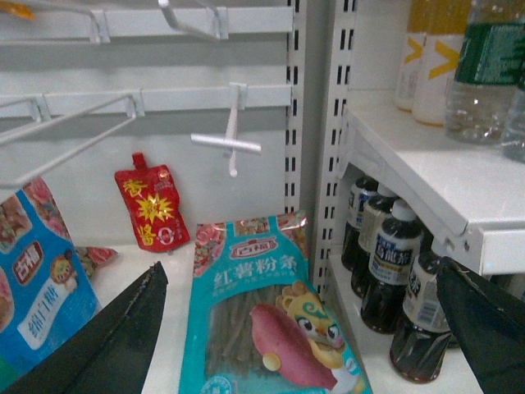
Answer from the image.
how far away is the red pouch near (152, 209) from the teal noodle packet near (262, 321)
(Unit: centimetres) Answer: 28.8 cm.
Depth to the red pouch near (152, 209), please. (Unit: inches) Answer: 22.2 in.
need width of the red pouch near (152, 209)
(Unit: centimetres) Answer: 9.0 cm.
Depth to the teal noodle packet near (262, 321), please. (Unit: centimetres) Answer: 39.4 cm.
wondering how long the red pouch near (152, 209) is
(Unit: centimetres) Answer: 18.0 cm.
